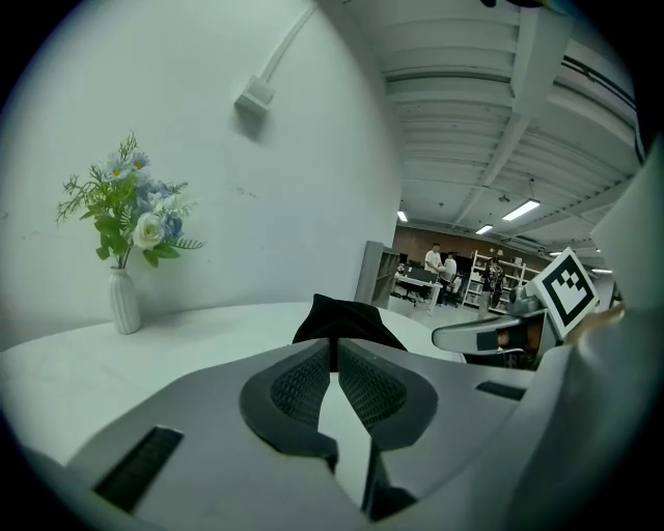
### Please report the distance between the lens and the spot at (288, 177).
[A] 48.7 centimeters
[B] 104.4 centimeters
A

### the spot at (246, 157) vs the spot at (441, 149), which is further away
[A] the spot at (246, 157)
[B] the spot at (441, 149)
B

### How much further from the lens than the spot at (257, 188) is the spot at (427, 316)?
[A] 851.8 centimeters
[B] 479.3 centimeters
[C] 151.8 centimeters
[D] 269.7 centimeters
D

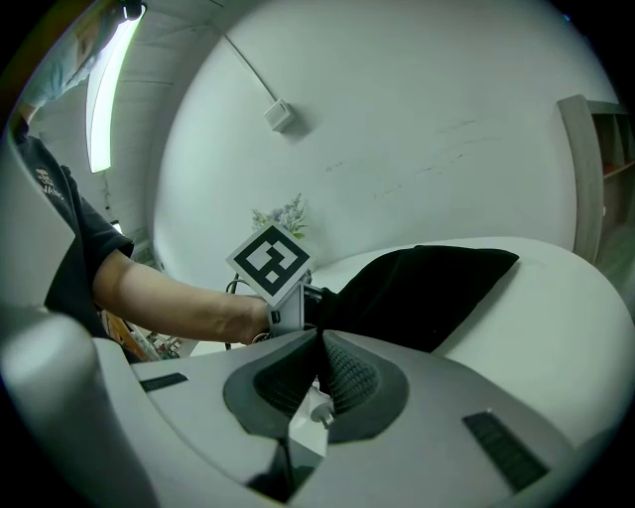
### Please report the distance between the lens and the spot at (231, 211).
[A] 73.9 centimeters
[B] 39.8 centimeters
A

### the spot at (252, 184) vs the spot at (239, 322), which is further away
[A] the spot at (252, 184)
[B] the spot at (239, 322)
A

